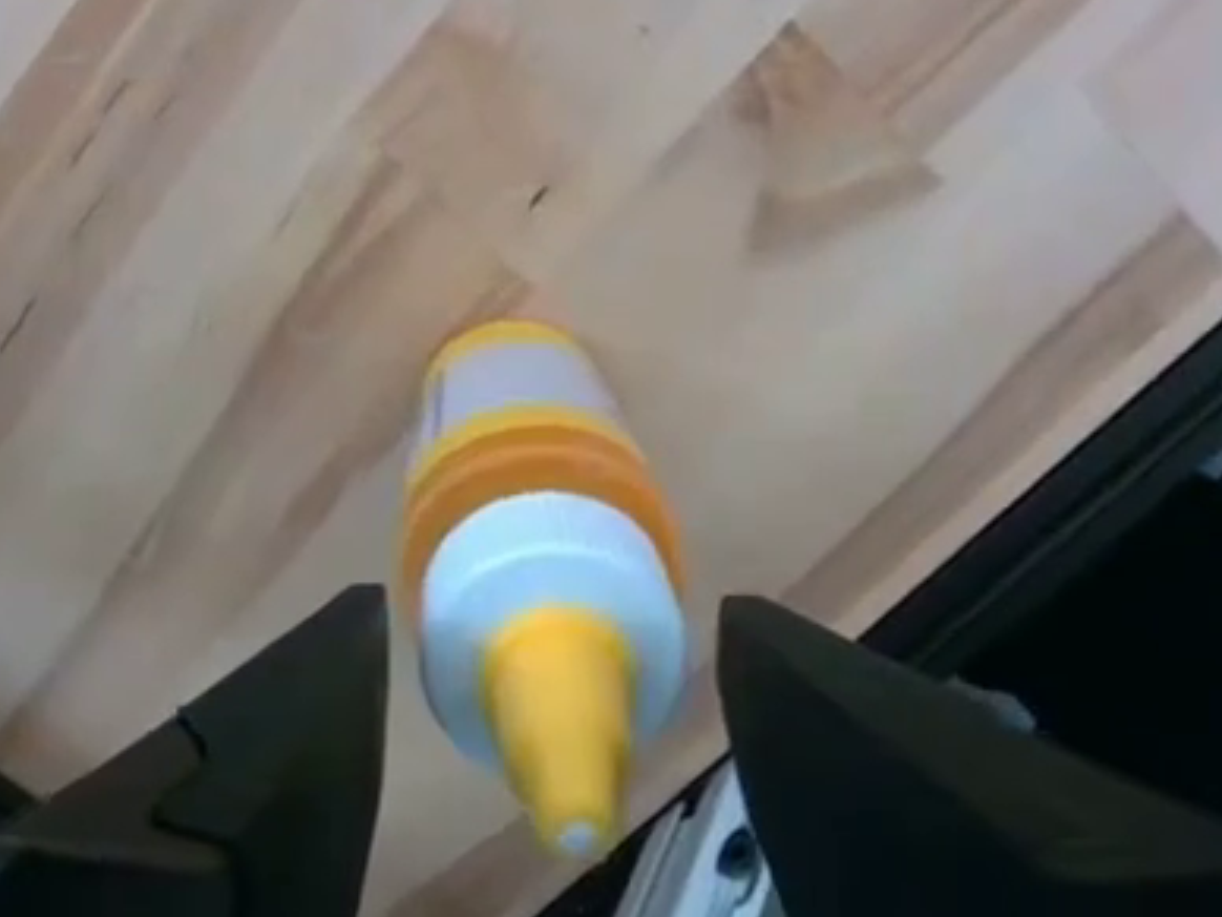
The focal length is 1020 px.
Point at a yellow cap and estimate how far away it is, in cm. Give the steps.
Position in the image: (555, 663)
Edges: (557, 606), (557, 849)
Apparent span = 849 - 606 = 243 px
Real span: about 2.2 cm
Depth = focal length * real span / apparent span = 1020 * 2.2 / 243 = 9.2 cm
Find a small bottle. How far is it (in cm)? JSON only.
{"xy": [540, 575], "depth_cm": 9.9}
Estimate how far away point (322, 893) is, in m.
0.079
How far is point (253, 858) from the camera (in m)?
0.062
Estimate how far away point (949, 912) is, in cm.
6.5
